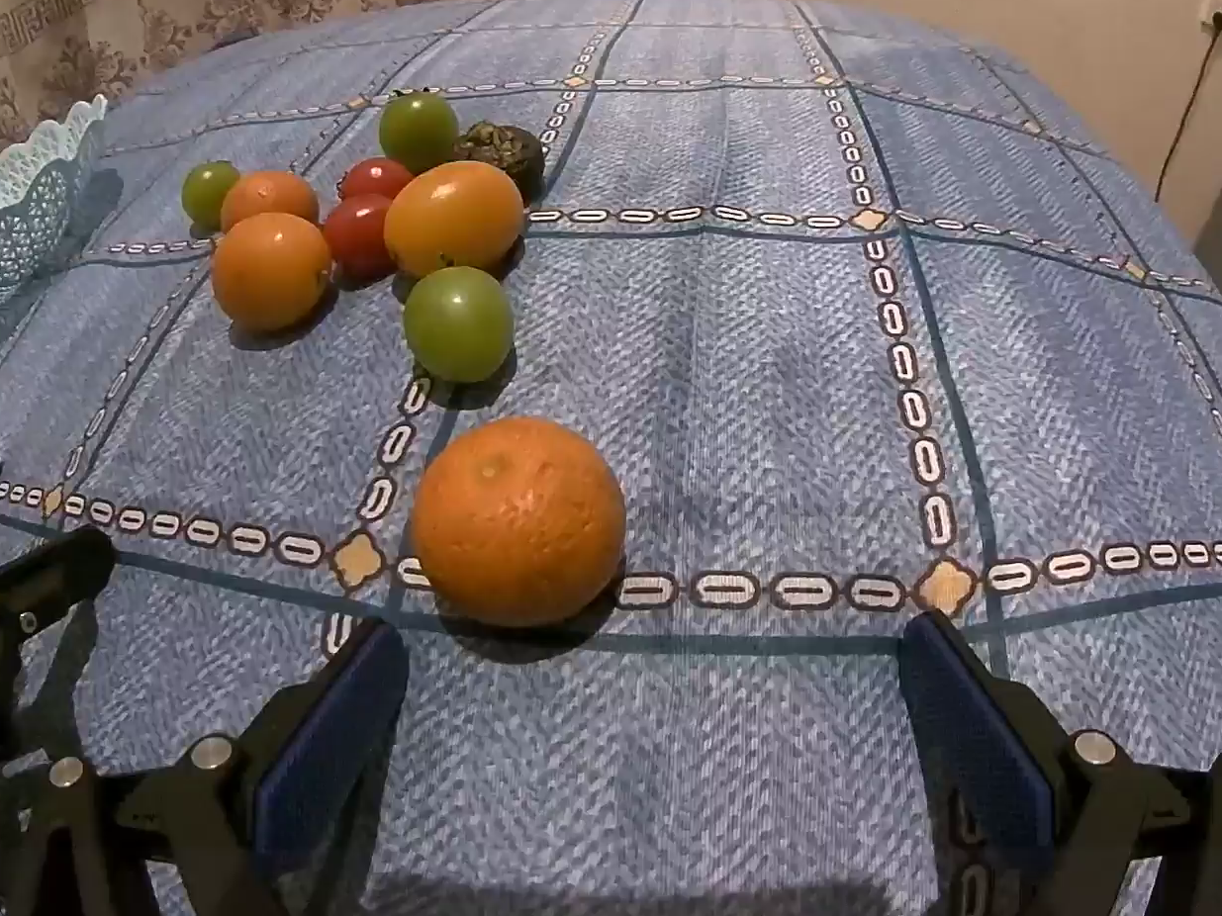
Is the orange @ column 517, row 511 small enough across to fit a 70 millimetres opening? yes
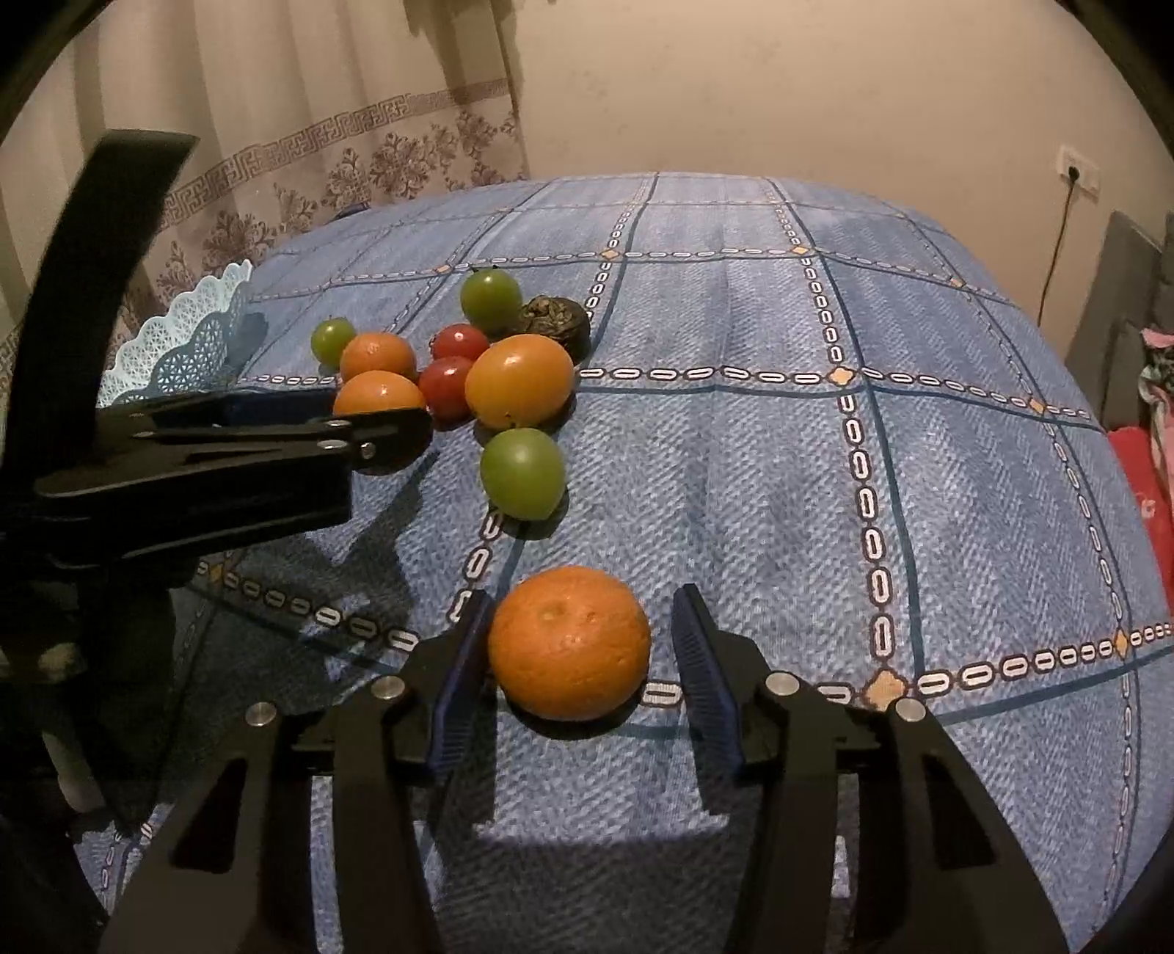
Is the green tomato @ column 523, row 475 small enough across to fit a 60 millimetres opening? yes
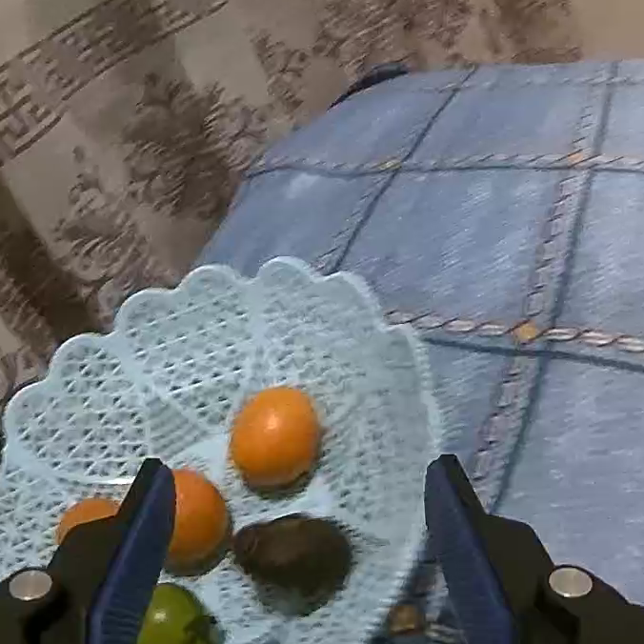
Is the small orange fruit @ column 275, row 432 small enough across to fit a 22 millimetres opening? no
